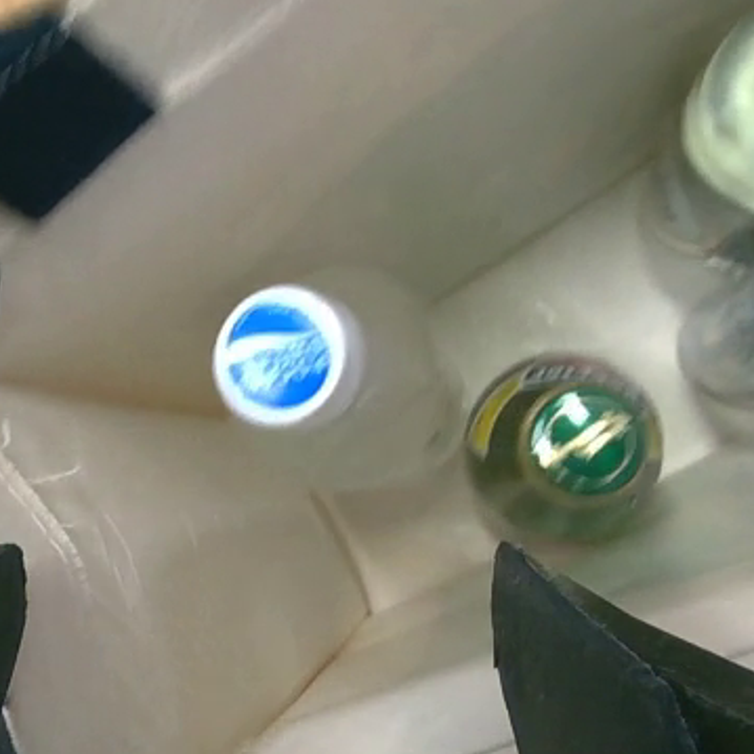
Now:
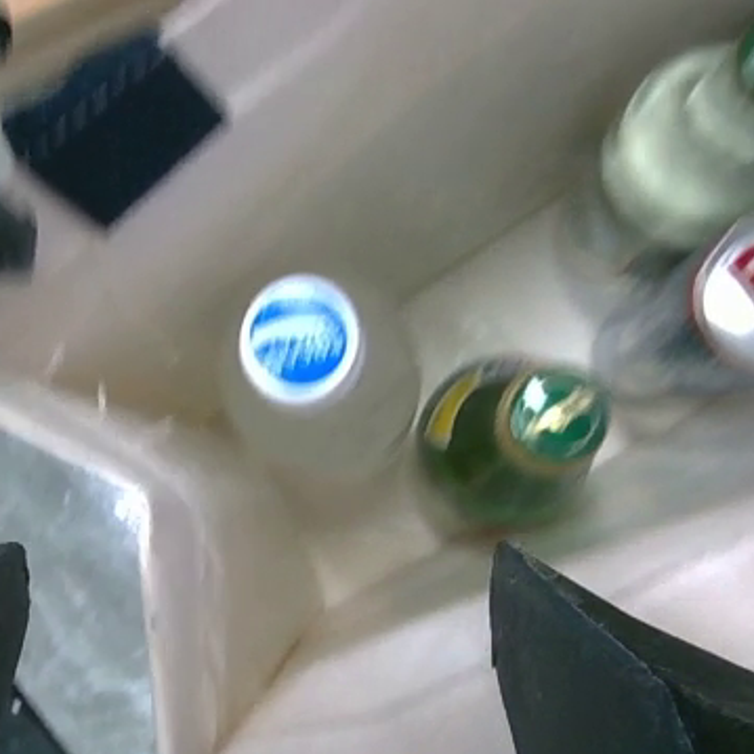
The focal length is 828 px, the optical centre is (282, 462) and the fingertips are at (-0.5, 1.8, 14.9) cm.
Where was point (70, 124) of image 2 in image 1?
out of view
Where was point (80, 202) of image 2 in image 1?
[1, 195]
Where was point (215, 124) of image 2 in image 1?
[149, 113]
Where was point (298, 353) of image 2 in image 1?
[274, 374]
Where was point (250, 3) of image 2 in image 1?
out of view
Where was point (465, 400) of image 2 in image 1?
[504, 406]
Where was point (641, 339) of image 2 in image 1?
[727, 332]
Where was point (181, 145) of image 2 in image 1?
[115, 134]
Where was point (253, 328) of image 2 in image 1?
[228, 343]
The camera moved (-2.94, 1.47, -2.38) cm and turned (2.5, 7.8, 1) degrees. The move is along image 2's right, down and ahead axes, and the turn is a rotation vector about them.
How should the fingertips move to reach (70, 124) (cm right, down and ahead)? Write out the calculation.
Same point in image 1: out of view, so can't triangulate
Depth by eye ≈ 16.8 cm
Right of the camera = (x − centre x) × depth / focal length = (70 − 282) × 16.8 / 828 = -4.3 cm
Down from the camera = (y − centre y) × depth / focal length = (124 − 462) × 16.8 / 828 = -6.9 cm
From the fingertips = (right, down, depth) − fingertips = (-4.3, -6.9, 16.8) − (-0.5, 1.8, 14.9) = (-3.8, -8.7, 1.9) cm
Between the fingers? no
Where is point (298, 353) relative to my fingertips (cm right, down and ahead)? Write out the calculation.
Same point in image 1: (274, 374)
Lens distortion: small
Without the rotation = (274, 374) rotated by (-2.5, -7.8, -1) degrees = (159, 411)
Shift in x = 159 − 298 = -139 px
Pixels from centre = 159 − 282 = -123 px
Depth = (focal length × move right − pixels from centre × move ahead) / shift = (828 × (-2.94) − (-123) × (-2.38)) / (-139) = (-2434.32 − 292.74) / (-139) = -2727.06 / (-139) = 19.6 cm
Right of the camera = (x − centre x) × depth / focal length = (298 − 282) × 19.6 / 828 = 0.4 cm
Down from the camera = (y − centre y) × depth / focal length = (353 − 462) × 19.6 / 828 = -2.6 cm
From the fingertips = (right, down, depth) − fingertips = (0.4, -2.6, 19.6) − (-0.5, 1.8, 14.9) = (0.9, -4.4, 4.7) cm
Between the fingers? no
